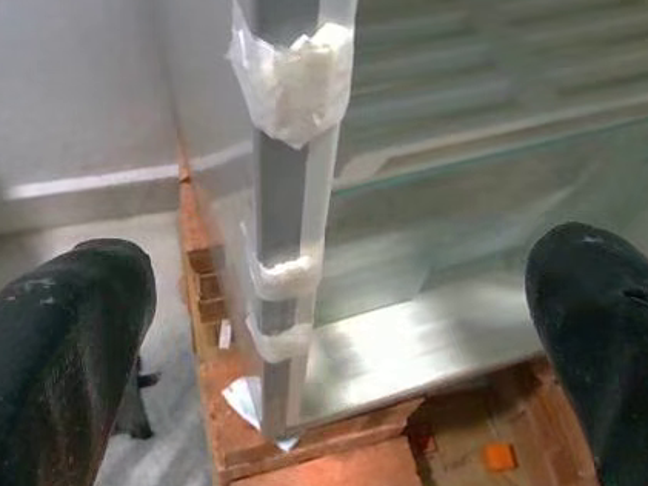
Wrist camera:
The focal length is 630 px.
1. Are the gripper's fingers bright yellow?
No, they are dark.
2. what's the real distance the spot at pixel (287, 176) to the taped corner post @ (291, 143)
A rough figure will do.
around 19 mm
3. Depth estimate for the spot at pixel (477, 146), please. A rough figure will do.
around 393 mm
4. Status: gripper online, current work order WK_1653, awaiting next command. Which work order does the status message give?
The current work order is WK_1653.
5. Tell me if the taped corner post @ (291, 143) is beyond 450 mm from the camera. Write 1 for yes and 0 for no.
0
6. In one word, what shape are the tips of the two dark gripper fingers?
Rounded
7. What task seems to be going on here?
The gripper seems to be approaching the taped corner of a metal-and-glass unit.
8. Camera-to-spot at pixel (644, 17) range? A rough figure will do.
around 448 mm
